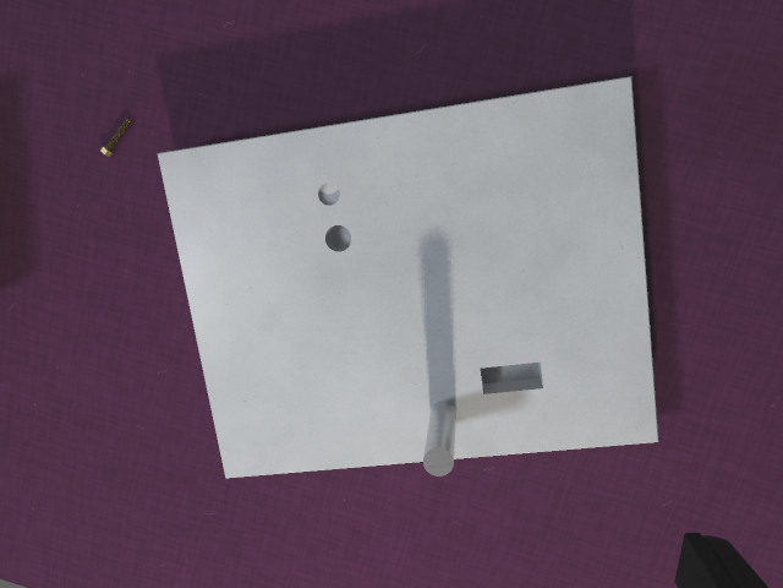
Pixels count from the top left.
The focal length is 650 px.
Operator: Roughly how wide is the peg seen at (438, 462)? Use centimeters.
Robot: 1.2
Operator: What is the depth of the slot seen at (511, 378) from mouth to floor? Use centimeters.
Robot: 1.4
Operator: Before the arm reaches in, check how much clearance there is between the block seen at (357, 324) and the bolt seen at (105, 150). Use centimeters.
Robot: 2.8
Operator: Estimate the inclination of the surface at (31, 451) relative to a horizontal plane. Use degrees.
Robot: 0
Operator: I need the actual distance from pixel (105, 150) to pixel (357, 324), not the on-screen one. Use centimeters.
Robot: 14.9
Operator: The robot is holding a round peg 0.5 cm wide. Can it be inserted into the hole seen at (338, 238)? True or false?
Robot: True.
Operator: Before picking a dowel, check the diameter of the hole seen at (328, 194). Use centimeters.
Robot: 1.0
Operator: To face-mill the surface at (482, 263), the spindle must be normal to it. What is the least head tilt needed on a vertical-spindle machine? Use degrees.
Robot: 0
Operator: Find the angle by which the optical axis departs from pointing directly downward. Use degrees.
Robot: 14
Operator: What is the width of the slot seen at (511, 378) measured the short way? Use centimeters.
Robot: 1.2
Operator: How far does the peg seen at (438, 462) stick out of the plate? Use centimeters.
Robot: 4.9
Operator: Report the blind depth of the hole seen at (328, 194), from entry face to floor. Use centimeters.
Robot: 0.3
